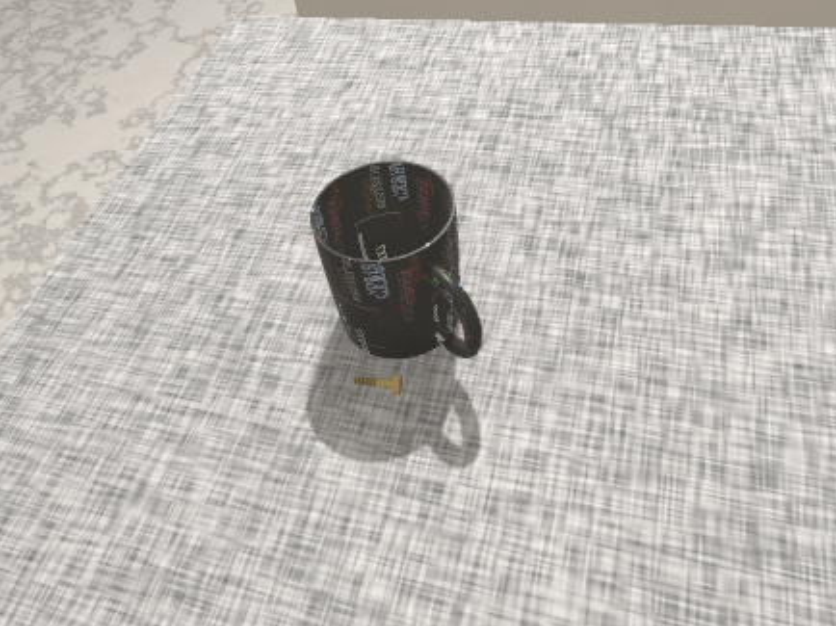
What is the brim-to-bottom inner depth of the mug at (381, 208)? approx. 9 centimeters
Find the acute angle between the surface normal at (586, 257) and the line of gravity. approx. 0 degrees
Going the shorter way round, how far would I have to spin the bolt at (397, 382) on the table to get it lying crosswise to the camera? approx. 11 degrees
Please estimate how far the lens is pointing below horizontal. approx. 50 degrees
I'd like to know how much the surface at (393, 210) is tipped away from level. approx. 89 degrees
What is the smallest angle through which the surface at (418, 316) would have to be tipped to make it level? approx. 88 degrees
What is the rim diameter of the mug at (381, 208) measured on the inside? approx. 8 centimeters
